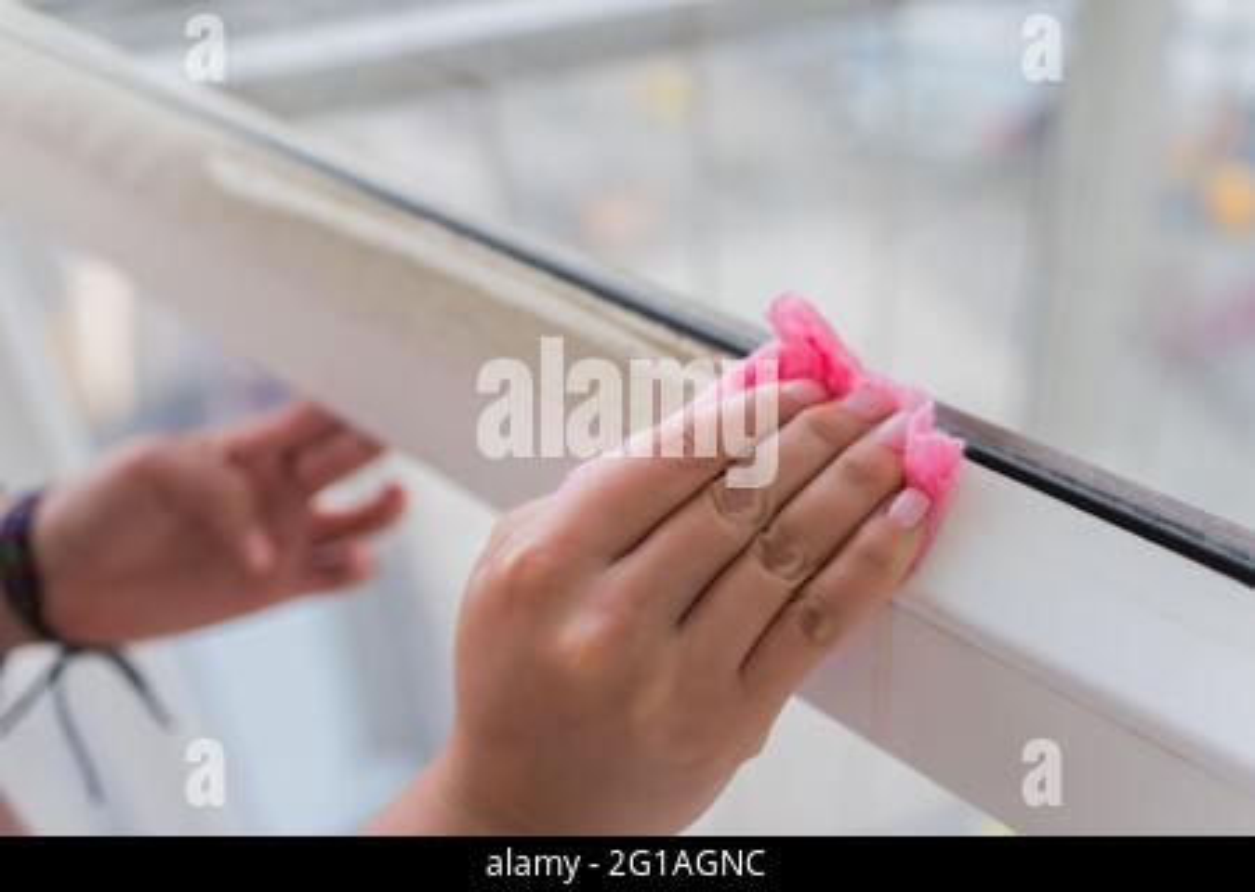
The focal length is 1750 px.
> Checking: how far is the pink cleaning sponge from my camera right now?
roughly 18.1 in
